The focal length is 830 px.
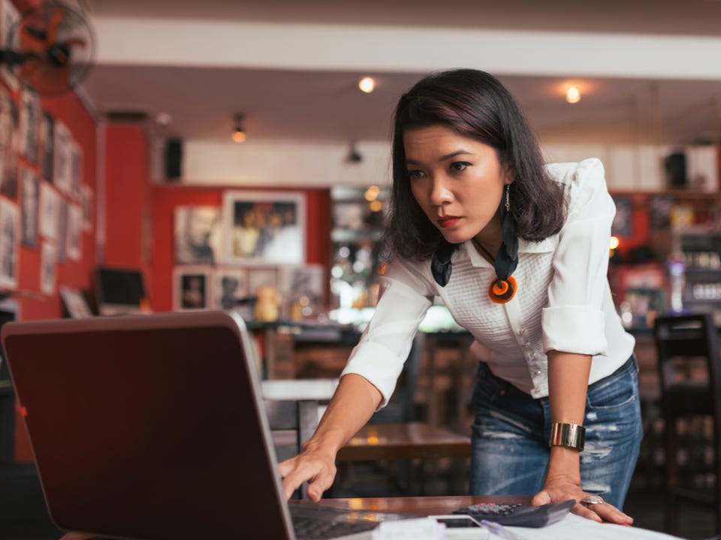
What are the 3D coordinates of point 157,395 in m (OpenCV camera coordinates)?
(-0.17, 0.10, 0.70)

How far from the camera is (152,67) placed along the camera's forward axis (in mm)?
5959

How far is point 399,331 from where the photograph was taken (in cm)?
128

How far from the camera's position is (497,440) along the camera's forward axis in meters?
1.44

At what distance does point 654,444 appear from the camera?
5.36m

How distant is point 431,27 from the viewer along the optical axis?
608 cm

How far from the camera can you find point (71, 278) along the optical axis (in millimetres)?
5949

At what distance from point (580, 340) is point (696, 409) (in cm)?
231

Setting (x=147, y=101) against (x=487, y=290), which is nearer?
(x=487, y=290)

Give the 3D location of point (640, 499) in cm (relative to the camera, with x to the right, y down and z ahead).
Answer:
(159, 131, 467)

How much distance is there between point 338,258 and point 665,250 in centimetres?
341

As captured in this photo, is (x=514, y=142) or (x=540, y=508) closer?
(x=540, y=508)

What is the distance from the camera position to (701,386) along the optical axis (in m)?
3.20

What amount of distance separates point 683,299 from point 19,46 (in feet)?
21.9

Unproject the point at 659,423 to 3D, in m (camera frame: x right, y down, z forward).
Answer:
(2.02, 1.04, 5.57)

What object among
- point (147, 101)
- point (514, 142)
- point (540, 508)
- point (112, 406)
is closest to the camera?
point (112, 406)

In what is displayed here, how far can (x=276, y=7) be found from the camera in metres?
5.86

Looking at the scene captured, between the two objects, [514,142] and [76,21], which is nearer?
[514,142]

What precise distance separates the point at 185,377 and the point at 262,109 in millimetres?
6811

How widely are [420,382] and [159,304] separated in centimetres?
441

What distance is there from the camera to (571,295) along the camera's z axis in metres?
1.16

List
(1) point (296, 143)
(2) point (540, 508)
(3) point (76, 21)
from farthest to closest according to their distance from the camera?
1. (1) point (296, 143)
2. (3) point (76, 21)
3. (2) point (540, 508)

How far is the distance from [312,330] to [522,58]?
260 cm
